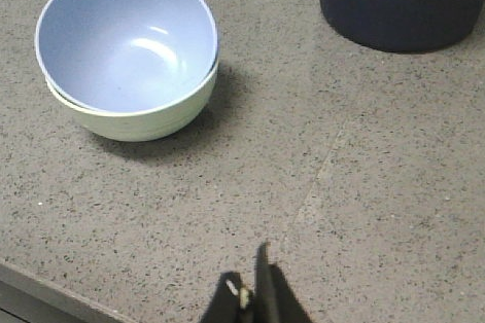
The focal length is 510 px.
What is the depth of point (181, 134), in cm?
41.6
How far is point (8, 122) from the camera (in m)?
0.43
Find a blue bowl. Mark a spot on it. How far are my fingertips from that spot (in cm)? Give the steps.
Where the fingertips would meet: pixel (255, 309), depth ≈ 11.7 cm
Blue bowl: pixel (128, 42), depth ≈ 42.9 cm
Ahead = object depth - fingertip depth = 42.9 - 11.7 = 31.2 cm
Right of the fingertips ≈ -10.0 cm
Down from the fingertips ≈ -13.9 cm
Distance = sqrt(ahead^2 + right^2 + down^2) = sqrt(31.2^2 + (-10.0)^2 + (-13.9)^2) = 35.6 cm
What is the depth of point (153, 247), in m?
0.35
